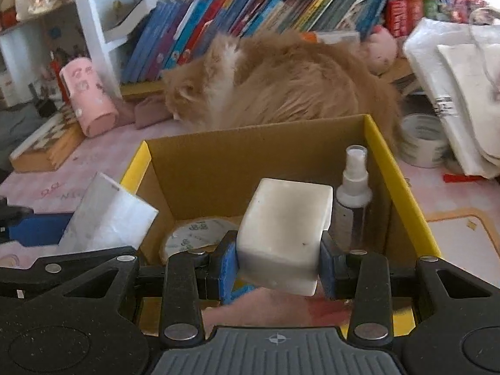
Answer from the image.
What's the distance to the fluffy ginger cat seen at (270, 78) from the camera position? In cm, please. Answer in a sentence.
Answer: The distance between the lens and the fluffy ginger cat seen at (270, 78) is 44.1 centimetres.
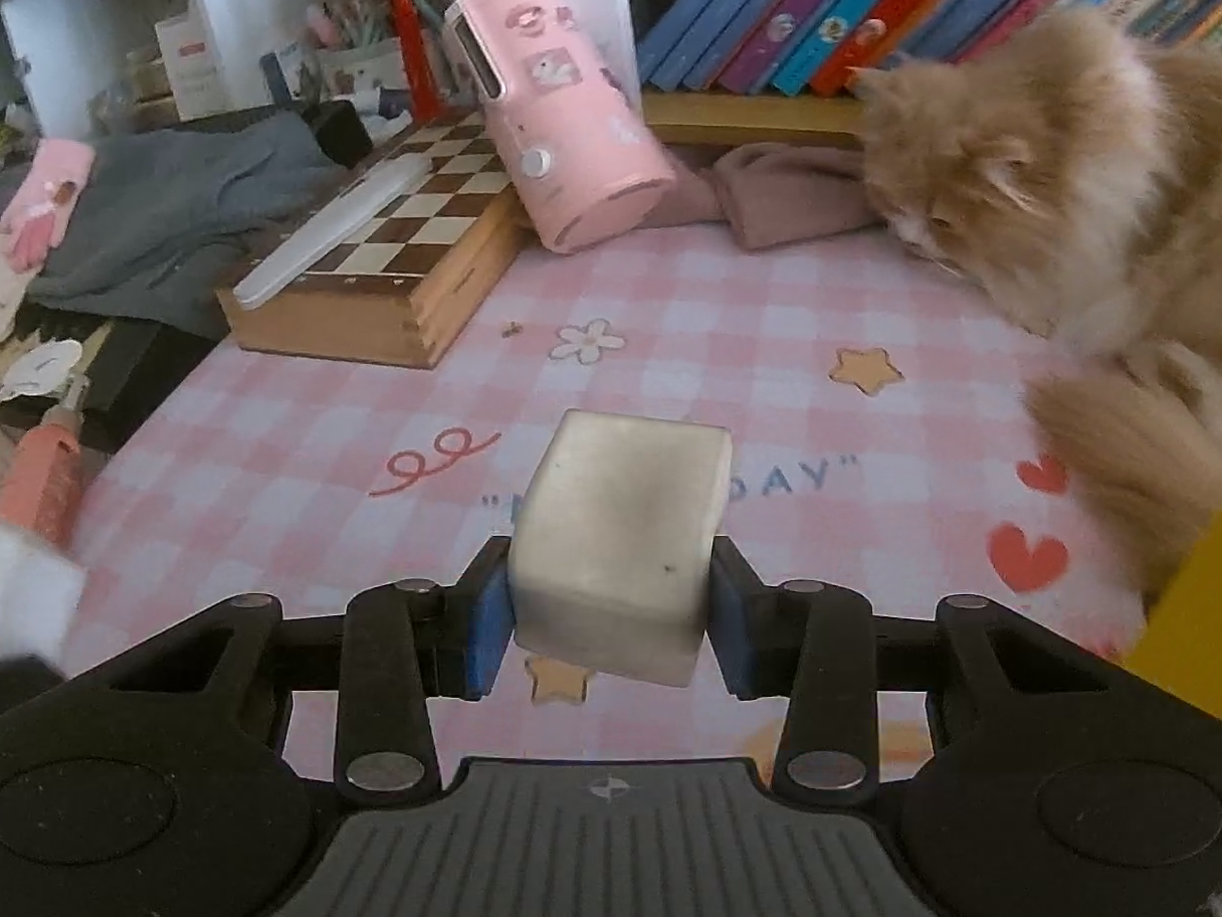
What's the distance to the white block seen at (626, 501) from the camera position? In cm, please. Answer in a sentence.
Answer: The distance between the lens and the white block seen at (626, 501) is 13.5 centimetres.
